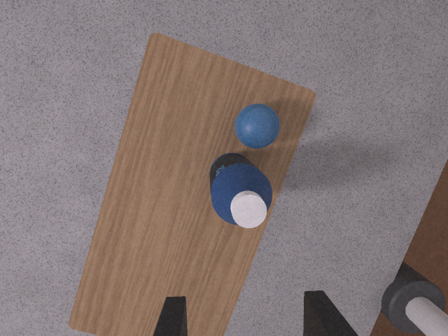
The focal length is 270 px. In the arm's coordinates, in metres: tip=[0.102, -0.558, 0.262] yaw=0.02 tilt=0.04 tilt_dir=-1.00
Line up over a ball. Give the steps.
Ball: pixel (256, 126)
Where the gripper would land: (219, 190)
Error right in the image ≈ 0.049 m
Error up in the image ≈ 0.059 m
Image right, in the arm's axes = (cos(yaw), sin(yaw)) = (cos(0.02), sin(0.02)) = (1.000, 0.020)
Image up, in the arm's axes = (-sin(yaw), cos(yaw)) = (-0.020, 1.000)
Move = error right × image right + error up × image up = 0.049 × (1.000, 0.020) + 0.059 × (-0.020, 1.000) = (0.048, 0.060) m
Target = tip + move = (0.102, -0.558) + (0.048, 0.060) = (0.150, -0.498) m
Distance to move = √(0.048² + 0.060²) = 0.077 m
Lined up before the move (within 0.02 m)? 0.077 ≥ 0.02, so no
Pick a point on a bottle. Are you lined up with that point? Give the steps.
Bottle: pixel (239, 190)
Where the gripper would land: (219, 190)
Error right in the image ≈ 0.017 m
Error up in the image ≈ 0.004 m
Image right, in the arm's axes = (cos(yaw), sin(yaw)) = (cos(0.02), sin(0.02)) = (1.000, 0.020)
Image up, in the arm's axes = (-sin(yaw), cos(yaw)) = (-0.020, 1.000)
Move = error right × image right + error up × image up = 0.017 × (1.000, 0.020) + 0.004 × (-0.020, 1.000) = (0.017, 0.004) m
Target = tip + move = (0.102, -0.558) + (0.017, 0.004) = (0.119, -0.554) m
Distance to move = √(0.017² + 0.004²) = 0.017 m
Lined up (within 0.02 m)? 0.017 < 0.02, so yes
